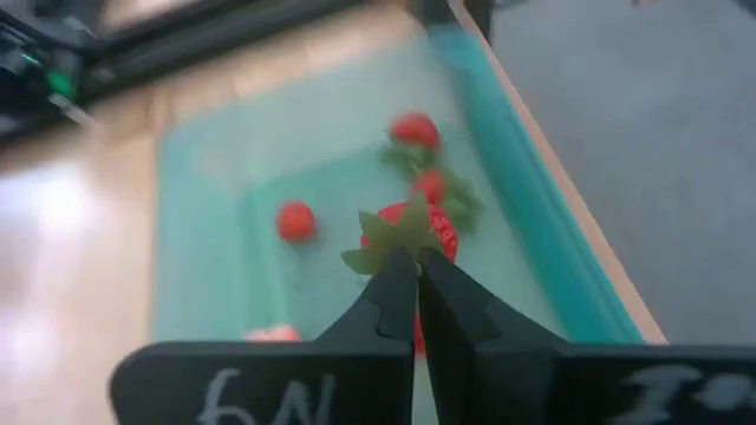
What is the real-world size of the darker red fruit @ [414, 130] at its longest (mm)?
30 mm

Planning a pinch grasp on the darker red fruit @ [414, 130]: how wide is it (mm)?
19 mm

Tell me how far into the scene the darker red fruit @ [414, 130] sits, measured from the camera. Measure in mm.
243 mm

